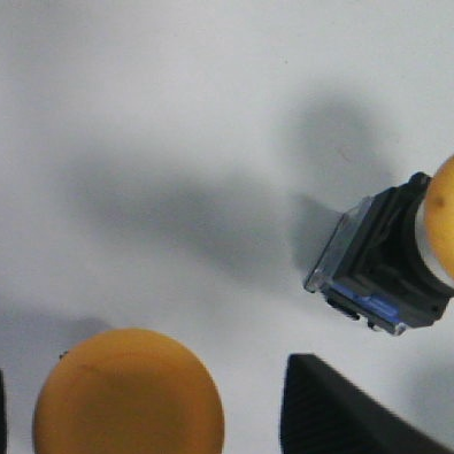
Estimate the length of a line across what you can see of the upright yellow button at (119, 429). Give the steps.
True size ~ 4.0 cm
Endpoints: (33, 429), (224, 429)
Size in pixels = 224 - 33 = 191 px
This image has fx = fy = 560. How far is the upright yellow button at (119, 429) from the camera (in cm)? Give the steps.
Distance = focal length * true size / size in pixels = 560 * 4.0 / 191 = 11.7 cm
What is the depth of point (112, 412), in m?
0.12
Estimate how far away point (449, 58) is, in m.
0.23
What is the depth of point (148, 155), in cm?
20.9
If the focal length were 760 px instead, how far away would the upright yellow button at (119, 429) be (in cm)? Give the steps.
Distance = focal length * true size / size in pixels = 760 * 4.0 / 191 = 15.9 cm
